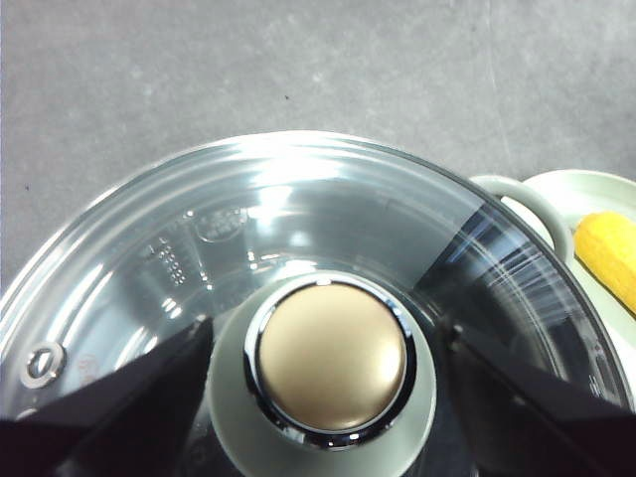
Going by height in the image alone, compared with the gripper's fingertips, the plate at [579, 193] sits higher.
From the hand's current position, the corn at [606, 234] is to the right.
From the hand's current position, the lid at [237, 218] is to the left.
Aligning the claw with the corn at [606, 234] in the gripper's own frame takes 20.7cm right and 4.2cm down.
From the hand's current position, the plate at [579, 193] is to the right.
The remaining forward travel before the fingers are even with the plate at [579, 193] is 25.4cm.
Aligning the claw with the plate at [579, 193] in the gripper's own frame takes 21.3cm right and 2.5cm down.
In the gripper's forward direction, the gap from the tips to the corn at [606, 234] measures 20.0cm.
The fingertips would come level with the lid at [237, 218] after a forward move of 10.4cm.
